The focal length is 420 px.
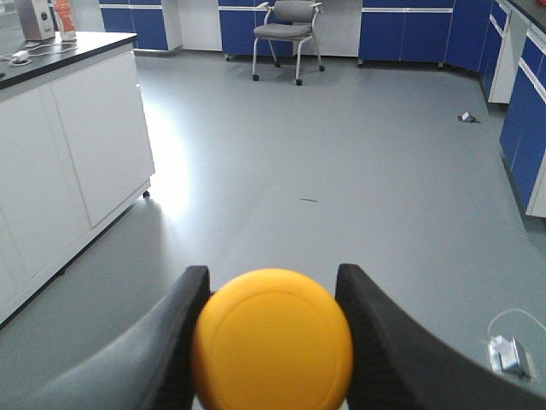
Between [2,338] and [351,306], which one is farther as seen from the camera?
[2,338]

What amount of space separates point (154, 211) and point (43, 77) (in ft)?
2.63

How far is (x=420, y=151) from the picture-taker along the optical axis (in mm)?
2552

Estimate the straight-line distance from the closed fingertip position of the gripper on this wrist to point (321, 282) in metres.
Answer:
1.52

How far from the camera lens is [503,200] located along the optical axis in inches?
81.38

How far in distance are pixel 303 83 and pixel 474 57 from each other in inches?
59.01

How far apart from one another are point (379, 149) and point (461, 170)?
482 millimetres

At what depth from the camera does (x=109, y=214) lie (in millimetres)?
1932

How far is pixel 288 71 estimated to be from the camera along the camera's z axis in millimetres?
4233

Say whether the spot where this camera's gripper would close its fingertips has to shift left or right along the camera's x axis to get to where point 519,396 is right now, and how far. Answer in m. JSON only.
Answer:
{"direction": "right", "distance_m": 0.035}

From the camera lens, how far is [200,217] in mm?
2018

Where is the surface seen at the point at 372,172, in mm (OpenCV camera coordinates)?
(554, -108, 2351)

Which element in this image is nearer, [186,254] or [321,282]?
[321,282]

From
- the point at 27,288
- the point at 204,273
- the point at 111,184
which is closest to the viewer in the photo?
the point at 204,273

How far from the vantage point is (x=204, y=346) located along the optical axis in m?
0.09

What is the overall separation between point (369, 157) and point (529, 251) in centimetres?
100.8

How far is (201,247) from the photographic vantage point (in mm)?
1817

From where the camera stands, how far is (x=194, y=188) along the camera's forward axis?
2261mm

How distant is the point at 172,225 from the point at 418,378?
1963 millimetres

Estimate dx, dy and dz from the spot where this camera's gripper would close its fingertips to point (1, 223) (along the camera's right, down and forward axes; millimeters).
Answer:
(-897, 75, 1284)

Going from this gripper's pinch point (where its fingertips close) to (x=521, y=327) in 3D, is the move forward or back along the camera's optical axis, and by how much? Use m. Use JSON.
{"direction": "forward", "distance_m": 1.286}

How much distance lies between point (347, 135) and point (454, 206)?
3.156 feet

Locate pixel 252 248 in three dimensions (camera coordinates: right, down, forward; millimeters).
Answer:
(-85, 245, 1794)

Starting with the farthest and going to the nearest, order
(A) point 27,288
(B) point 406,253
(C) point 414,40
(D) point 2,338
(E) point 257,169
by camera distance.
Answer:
(C) point 414,40 → (E) point 257,169 → (B) point 406,253 → (A) point 27,288 → (D) point 2,338

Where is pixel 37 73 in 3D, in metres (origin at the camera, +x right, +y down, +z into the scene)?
(-0.812, -0.409, 1.466)

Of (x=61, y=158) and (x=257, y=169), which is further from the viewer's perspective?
(x=257, y=169)

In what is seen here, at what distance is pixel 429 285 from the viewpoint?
1.58 metres
